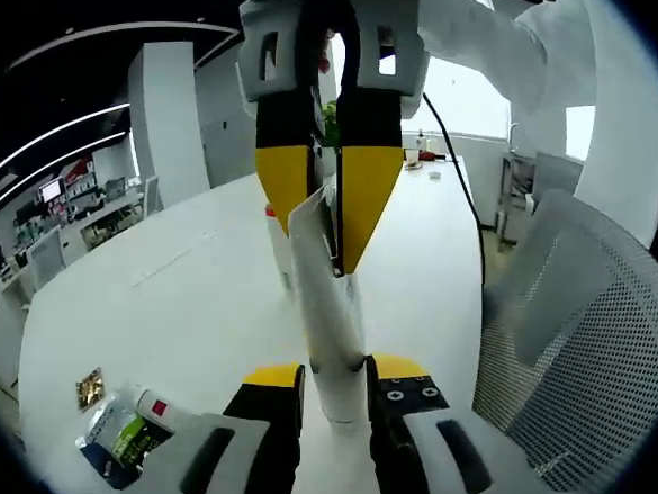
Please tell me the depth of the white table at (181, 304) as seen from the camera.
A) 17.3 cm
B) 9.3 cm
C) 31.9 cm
C
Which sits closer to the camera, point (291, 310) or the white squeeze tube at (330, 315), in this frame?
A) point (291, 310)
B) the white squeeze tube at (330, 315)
B
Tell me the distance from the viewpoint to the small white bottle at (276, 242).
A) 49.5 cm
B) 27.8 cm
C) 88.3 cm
B
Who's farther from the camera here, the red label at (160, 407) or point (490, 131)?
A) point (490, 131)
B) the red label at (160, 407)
A
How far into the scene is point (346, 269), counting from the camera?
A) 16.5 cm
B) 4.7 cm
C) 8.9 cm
C
